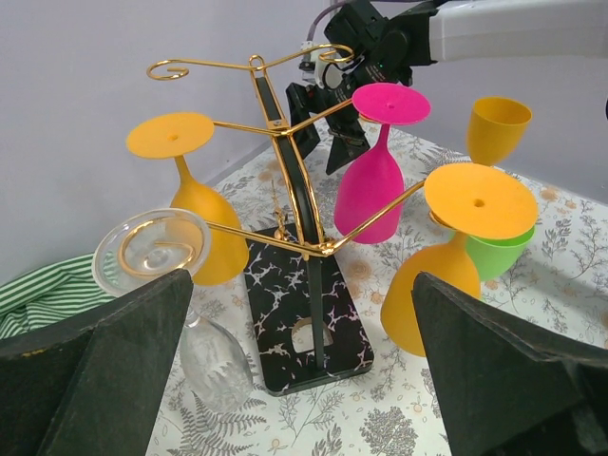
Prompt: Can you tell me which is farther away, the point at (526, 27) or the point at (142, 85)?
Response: The point at (142, 85).

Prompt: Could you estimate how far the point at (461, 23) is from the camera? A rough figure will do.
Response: Approximately 378mm.

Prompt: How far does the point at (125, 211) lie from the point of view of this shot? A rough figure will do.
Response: Approximately 630mm.

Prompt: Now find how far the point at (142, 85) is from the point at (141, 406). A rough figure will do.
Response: Approximately 557mm.

